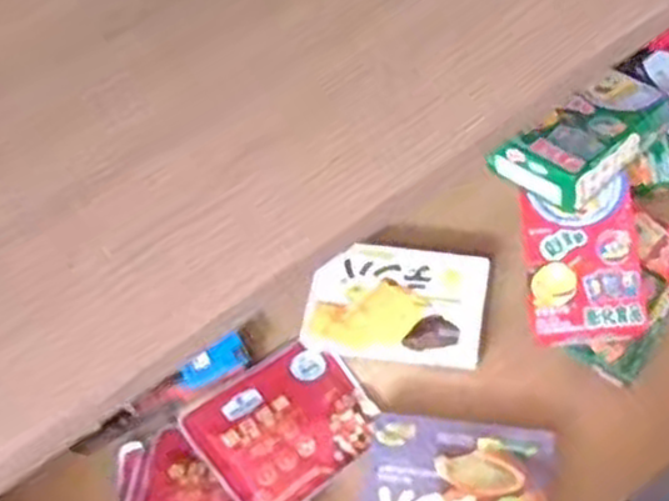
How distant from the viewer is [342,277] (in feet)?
2.578

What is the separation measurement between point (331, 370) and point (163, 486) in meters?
0.154

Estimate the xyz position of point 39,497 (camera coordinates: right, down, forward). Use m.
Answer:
(-0.224, 0.195, 0.807)

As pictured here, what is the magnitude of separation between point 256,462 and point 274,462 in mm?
13

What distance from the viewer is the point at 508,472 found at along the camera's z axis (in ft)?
2.324

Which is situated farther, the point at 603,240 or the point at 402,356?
the point at 402,356

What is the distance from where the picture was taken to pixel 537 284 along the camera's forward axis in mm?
701

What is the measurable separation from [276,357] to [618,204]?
1.029 feet

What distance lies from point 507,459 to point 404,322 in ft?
0.457

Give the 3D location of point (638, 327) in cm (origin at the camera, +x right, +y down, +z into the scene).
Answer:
(23.3, 6.1, 66.9)

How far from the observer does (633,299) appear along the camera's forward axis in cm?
67.7

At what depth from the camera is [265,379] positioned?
2.574ft

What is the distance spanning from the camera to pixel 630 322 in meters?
0.671

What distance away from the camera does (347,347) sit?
780mm

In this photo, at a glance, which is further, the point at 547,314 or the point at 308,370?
the point at 308,370

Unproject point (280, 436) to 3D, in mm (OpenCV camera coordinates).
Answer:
(-37, 147, 754)

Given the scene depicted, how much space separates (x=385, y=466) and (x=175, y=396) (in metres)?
0.185

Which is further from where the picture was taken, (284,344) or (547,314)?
(284,344)

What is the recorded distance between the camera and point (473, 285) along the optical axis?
30.36 inches

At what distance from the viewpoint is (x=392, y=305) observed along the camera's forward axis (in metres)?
0.768

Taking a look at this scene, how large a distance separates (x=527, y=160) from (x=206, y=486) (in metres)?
0.354
